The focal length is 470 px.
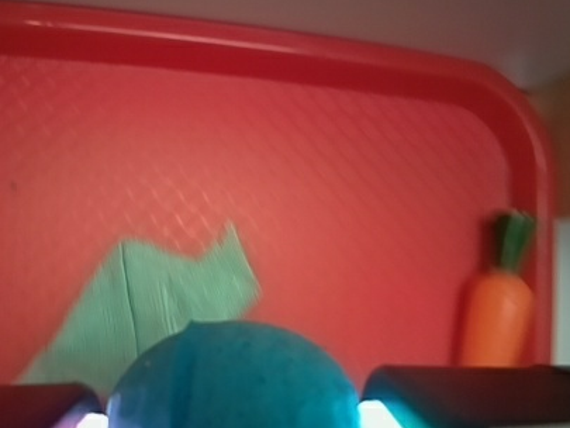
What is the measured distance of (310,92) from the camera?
237 millimetres

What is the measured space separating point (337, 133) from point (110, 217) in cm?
11.8

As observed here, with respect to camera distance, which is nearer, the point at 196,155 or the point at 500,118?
the point at 196,155

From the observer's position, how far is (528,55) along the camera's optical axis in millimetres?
248

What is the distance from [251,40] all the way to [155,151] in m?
0.067

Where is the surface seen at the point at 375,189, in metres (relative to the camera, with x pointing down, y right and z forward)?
(-0.012, 0.045, 0.243)

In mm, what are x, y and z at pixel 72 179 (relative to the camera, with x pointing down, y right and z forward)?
(-16, -95, 199)

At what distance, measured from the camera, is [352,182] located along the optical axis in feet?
0.785

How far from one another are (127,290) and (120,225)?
0.032 meters

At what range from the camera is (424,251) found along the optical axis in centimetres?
24.8

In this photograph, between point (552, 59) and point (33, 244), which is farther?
point (552, 59)

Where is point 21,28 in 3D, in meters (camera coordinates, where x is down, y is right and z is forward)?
(-0.081, -0.112, 0.187)

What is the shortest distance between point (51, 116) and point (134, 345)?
10.9 cm

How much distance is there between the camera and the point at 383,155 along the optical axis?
24.5 cm

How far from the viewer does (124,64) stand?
0.688 feet

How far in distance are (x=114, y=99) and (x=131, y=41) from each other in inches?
1.04

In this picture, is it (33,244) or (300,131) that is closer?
(33,244)

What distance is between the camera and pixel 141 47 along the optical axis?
205 mm

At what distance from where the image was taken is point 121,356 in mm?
180

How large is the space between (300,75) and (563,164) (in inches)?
5.90

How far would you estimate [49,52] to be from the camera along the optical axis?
0.649ft
